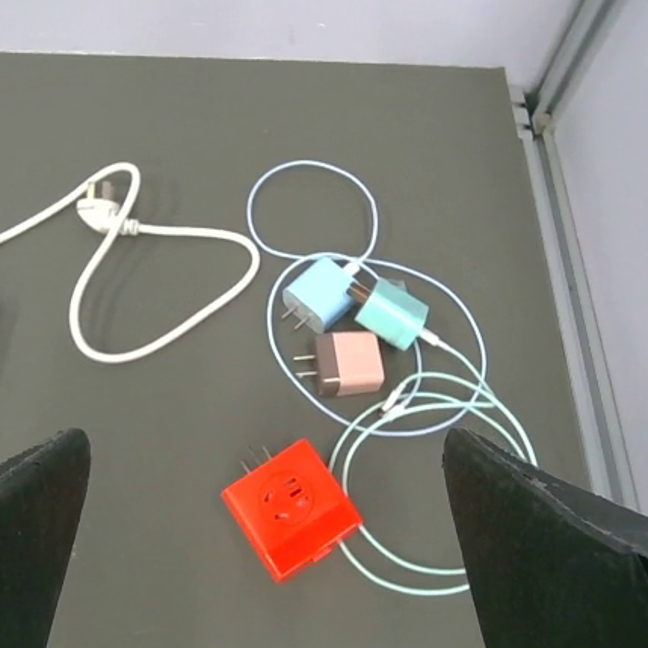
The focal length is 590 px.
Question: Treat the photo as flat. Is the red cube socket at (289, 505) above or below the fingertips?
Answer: below

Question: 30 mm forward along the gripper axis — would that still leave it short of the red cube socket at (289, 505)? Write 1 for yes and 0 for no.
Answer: 1

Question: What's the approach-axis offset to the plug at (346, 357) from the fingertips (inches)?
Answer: 7.3 in

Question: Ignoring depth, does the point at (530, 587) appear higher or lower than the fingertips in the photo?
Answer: lower

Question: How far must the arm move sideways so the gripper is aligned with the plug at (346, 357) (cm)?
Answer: right: 5.0 cm

